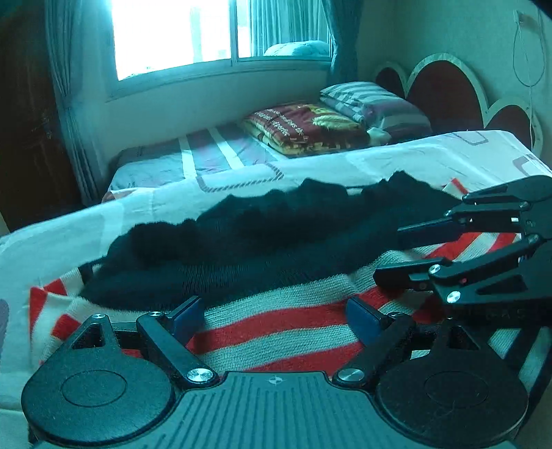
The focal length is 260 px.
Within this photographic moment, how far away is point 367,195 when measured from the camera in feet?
0.842

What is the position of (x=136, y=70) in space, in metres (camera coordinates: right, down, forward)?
(-0.888, -1.085, 1.211)

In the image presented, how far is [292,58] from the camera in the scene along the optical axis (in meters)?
1.491

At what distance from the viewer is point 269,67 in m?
1.463

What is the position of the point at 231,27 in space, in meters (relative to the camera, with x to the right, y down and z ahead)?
(-0.279, -1.370, 1.224)

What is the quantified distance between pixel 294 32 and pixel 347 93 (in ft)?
5.800

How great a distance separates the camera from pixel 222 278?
0.177 m

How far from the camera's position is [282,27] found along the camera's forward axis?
2.198 m

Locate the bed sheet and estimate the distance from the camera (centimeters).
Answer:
(69,241), 22.2 centimeters

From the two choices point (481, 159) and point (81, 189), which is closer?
point (481, 159)

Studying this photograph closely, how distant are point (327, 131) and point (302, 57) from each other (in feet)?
3.105

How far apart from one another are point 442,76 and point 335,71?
76.5cm

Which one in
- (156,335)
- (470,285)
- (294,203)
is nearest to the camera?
(156,335)

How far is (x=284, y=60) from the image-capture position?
4.811 feet

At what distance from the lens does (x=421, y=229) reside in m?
0.186

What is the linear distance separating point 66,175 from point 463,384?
1880 mm

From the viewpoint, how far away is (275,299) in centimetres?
15.9

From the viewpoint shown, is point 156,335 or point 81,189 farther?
point 81,189

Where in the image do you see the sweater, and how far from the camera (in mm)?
[276, 331], 142 mm
